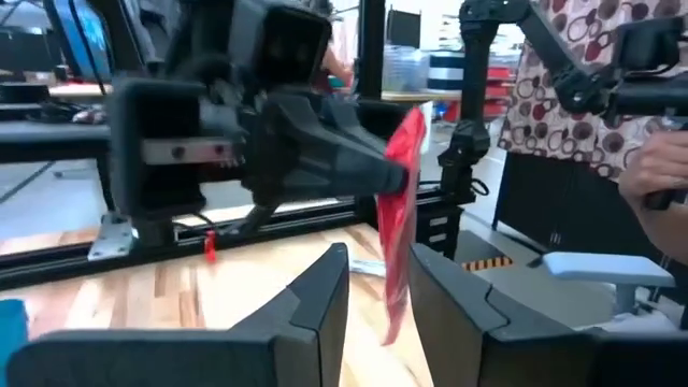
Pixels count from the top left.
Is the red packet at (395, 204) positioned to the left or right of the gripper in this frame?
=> Right
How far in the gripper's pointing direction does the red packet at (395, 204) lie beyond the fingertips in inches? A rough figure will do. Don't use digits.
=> Two inches
